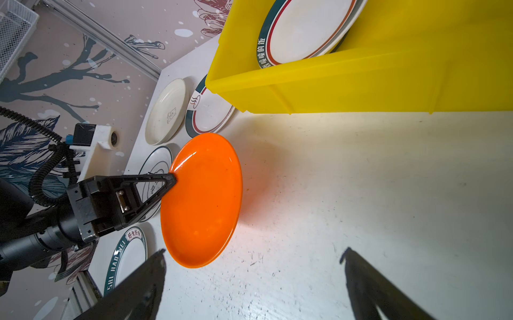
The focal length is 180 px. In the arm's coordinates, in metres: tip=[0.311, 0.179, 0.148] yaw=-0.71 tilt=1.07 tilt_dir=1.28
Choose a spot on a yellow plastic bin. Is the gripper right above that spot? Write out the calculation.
Yellow plastic bin: pixel (423, 56)
Spot straight below the gripper: (329, 255)
Gap right in the picture ≈ 0.105 m
Gap up in the picture ≈ 0.106 m
Picture right, in the arm's axes = (cos(yaw), sin(yaw)) = (cos(-0.71), sin(-0.71)) = (0.758, -0.652)
Picture up, in the arm's axes = (-sin(yaw), cos(yaw)) = (0.652, 0.758)
Move = gap right × picture right + gap up × picture up = 0.105 × (0.758, -0.652) + 0.106 × (0.652, 0.758) = (0.149, 0.012) m
New position = tip + move = (0.311, 0.179) + (0.149, 0.012) = (0.460, 0.191) m
Length of the move = √(0.149² + 0.012²) = 0.149 m
Lined up (within 0.02 m)? 0.149 ≥ 0.02, so no
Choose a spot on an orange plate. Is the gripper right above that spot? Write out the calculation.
Orange plate: pixel (200, 209)
Spot straight below the gripper: (329, 255)
Gap right in the picture ≈ -0.136 m
Gap up in the picture ≈ 0.051 m
Picture right, in the arm's axes = (cos(yaw), sin(yaw)) = (cos(-0.71), sin(-0.71)) = (0.758, -0.652)
Picture up, in the arm's axes = (-sin(yaw), cos(yaw)) = (0.652, 0.758)
Move = gap right × picture right + gap up × picture up = -0.136 × (0.758, -0.652) + 0.051 × (0.652, 0.758) = (-0.070, 0.127) m
New position = tip + move = (0.311, 0.179) + (-0.070, 0.127) = (0.241, 0.306) m
Length of the move = √((-0.070)² + 0.127²) = 0.145 m
Lined up (within 0.02 m)? 0.145 ≥ 0.02, so no
